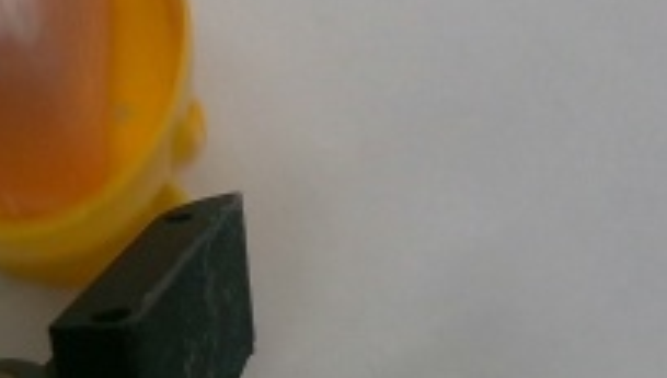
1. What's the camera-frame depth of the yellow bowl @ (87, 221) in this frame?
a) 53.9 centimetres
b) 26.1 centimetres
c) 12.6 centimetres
c)
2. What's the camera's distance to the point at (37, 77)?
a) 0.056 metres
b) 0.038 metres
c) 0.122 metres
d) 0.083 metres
c)
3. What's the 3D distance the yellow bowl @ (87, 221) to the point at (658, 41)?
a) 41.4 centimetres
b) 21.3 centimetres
b)
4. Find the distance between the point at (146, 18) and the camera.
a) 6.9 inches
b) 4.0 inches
a)
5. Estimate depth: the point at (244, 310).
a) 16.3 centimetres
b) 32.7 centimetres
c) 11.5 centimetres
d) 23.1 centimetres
c)
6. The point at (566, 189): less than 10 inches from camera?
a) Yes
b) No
a)
